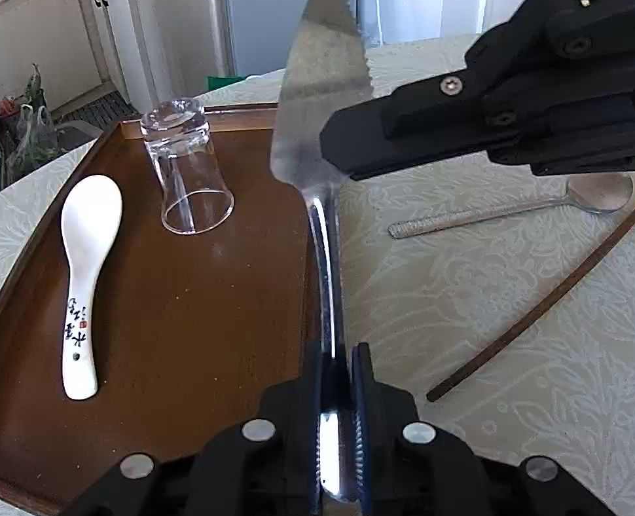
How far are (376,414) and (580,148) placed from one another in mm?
96

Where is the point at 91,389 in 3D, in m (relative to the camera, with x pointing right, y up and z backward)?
(-0.100, -0.058, -0.151)

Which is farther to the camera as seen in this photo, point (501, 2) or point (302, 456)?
point (501, 2)

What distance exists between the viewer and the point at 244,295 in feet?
0.624

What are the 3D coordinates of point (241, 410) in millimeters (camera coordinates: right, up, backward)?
(-31, -61, -152)

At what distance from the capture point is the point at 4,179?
1155 mm

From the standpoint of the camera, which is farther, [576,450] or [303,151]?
[576,450]

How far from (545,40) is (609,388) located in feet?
0.560

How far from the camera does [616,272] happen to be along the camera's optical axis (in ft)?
0.648

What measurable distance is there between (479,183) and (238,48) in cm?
73.4

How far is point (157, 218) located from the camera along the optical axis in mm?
230

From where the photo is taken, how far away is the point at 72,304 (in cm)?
17.2

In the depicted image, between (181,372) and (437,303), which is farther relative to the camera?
(437,303)

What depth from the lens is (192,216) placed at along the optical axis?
0.705 ft

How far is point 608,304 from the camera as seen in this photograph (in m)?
0.183

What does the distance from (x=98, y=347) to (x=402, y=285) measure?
0.509 ft

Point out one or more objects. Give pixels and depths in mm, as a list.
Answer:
- steel ladle [510,211]: 236 mm
- long brown chopstick [537,309]: 181 mm
- white ceramic spoon [85,270]: 189 mm
- round table [602,440]: 135 mm
- steel cake server [317,93]: 106 mm
- brown wooden tray [209,315]: 183 mm

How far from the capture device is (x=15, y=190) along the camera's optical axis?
0.285 metres
